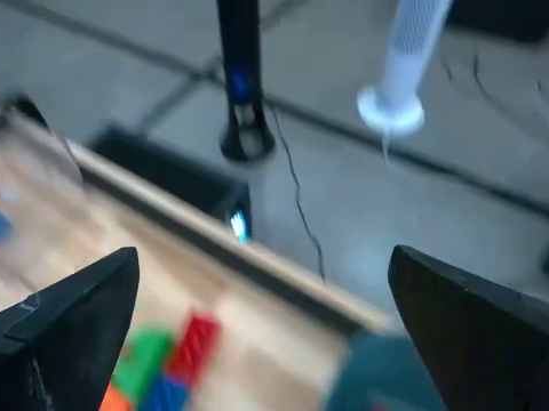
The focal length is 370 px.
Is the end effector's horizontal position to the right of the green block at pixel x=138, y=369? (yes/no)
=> Yes.
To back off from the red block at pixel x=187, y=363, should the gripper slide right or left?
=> right
